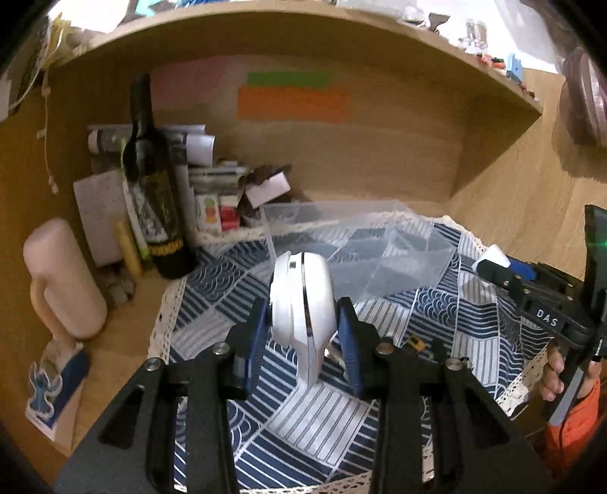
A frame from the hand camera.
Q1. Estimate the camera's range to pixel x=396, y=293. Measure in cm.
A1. 31.0 cm

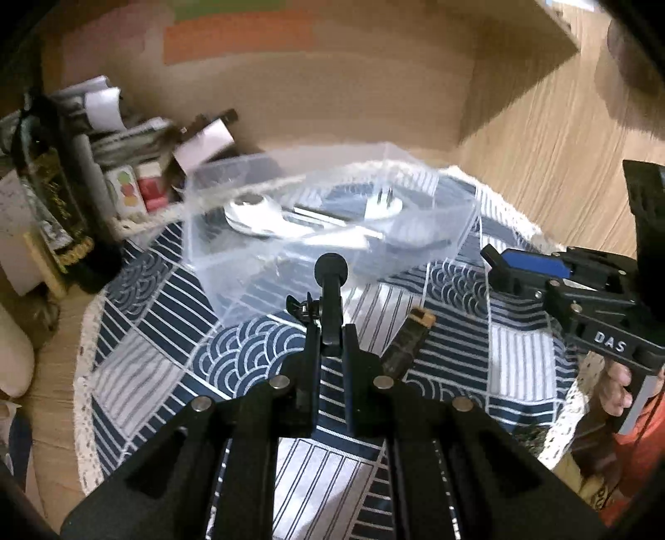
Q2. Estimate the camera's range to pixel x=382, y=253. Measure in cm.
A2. 20.3 cm

